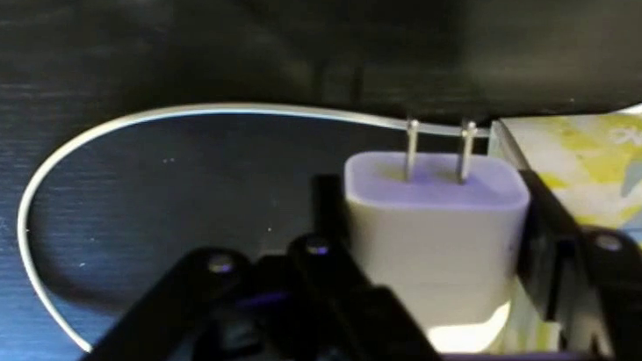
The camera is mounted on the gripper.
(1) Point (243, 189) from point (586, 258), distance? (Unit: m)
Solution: 0.138 m
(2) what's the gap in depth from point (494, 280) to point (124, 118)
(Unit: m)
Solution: 0.065 m
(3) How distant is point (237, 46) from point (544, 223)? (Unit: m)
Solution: 0.109 m
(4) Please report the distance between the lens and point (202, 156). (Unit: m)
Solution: 0.230 m
